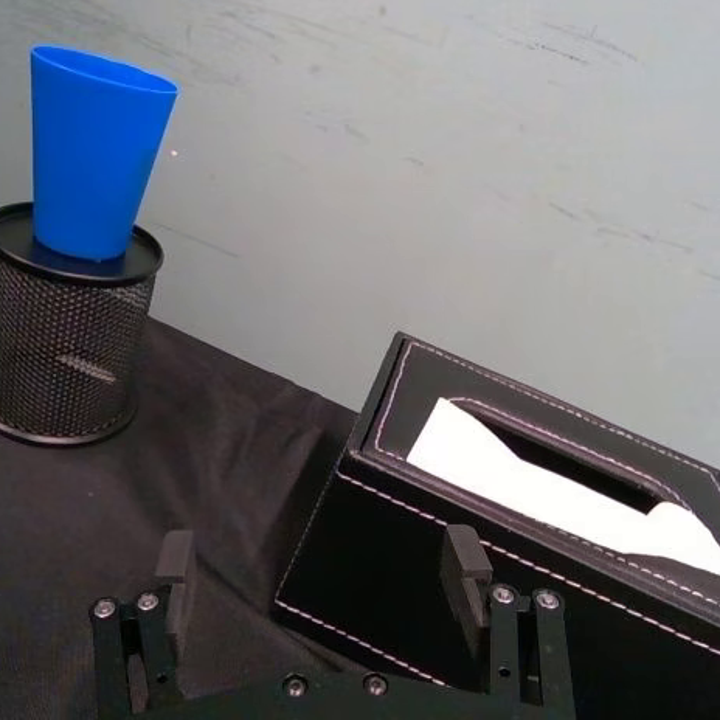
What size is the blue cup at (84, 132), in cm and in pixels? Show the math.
True size ≈ 9.4 cm
Endpoints: (48, 245), (108, 59)
Size in pixels = √((108 − 48)² + (245 − 59)²) = 195 px
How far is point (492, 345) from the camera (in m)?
0.69
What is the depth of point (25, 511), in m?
0.27
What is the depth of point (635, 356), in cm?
65.0
